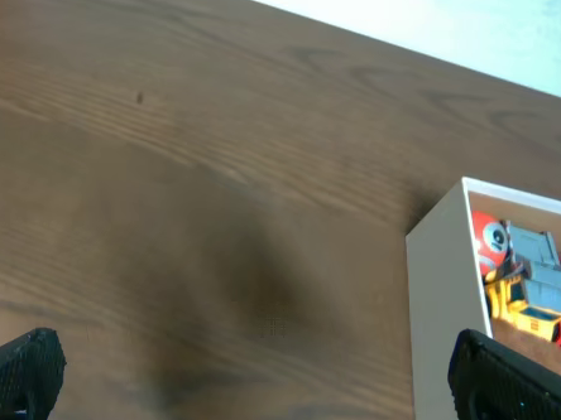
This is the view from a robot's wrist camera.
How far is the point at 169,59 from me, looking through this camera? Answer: The point at 169,59 sits about 51.2 centimetres away.
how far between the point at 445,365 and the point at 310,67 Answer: Best guess: 40.5 centimetres.
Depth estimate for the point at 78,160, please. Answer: It's 39.7 centimetres away.
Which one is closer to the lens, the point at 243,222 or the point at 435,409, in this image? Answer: It's the point at 435,409.
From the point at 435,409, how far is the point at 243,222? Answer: Straight line: 22.4 centimetres.
